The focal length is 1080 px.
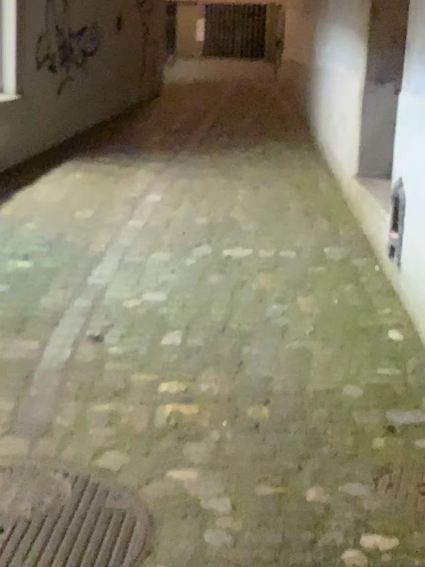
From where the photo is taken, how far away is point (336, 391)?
10.6 ft

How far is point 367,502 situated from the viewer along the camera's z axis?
2596 mm

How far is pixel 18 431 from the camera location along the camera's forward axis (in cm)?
292

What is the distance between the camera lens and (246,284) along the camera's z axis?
13.5ft

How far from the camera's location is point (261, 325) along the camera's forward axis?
12.2ft

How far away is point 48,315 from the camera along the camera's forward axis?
3.78 meters

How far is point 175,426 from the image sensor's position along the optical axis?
2976 mm
